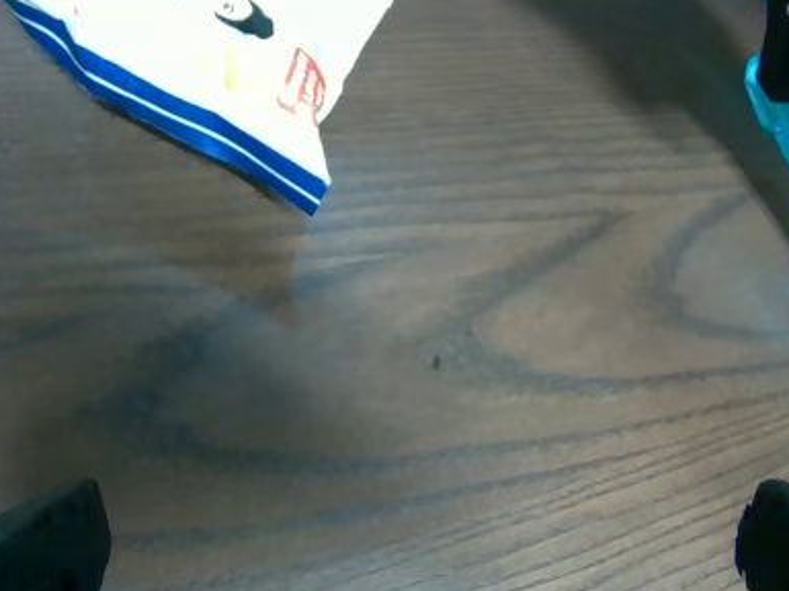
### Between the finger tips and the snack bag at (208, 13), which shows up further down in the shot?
the finger tips

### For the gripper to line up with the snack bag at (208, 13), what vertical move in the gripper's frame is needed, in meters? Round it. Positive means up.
0.06

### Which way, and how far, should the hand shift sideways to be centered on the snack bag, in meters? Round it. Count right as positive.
-0.07

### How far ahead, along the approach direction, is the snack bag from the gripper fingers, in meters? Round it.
0.15

